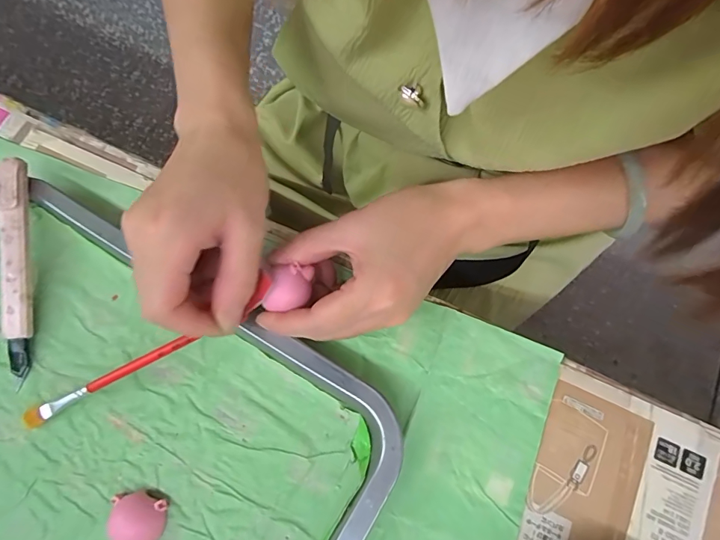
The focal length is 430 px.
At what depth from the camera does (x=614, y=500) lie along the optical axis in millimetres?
237

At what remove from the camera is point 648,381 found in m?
0.99

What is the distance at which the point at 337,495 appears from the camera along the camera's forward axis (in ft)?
0.77

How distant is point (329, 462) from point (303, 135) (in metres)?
0.28

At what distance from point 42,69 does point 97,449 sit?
54.84 inches

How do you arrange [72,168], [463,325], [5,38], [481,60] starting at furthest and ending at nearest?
1. [5,38]
2. [72,168]
3. [463,325]
4. [481,60]

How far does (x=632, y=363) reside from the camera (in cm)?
100.1

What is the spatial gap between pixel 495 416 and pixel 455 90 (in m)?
0.18

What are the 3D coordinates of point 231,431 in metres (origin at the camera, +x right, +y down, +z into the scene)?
(-0.074, 0.093, 0.246)

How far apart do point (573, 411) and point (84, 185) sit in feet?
1.14

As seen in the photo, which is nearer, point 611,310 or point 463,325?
point 463,325

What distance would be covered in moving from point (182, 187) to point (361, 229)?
9.1 cm

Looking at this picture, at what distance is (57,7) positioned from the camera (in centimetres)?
131.9

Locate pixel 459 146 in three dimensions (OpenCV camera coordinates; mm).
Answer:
(56, -69, 243)

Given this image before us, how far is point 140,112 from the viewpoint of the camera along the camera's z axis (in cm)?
119.0

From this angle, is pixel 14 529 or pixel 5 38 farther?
pixel 5 38

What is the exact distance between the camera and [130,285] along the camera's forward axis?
27.5 cm

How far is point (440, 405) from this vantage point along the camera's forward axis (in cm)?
25.0

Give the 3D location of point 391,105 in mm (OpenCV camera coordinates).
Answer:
(18, -97, 254)

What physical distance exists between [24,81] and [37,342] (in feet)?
4.39

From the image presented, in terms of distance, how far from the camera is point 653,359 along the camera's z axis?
1006 mm

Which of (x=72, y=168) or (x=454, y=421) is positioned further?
(x=72, y=168)

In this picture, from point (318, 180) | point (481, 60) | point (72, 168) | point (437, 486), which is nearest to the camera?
point (481, 60)
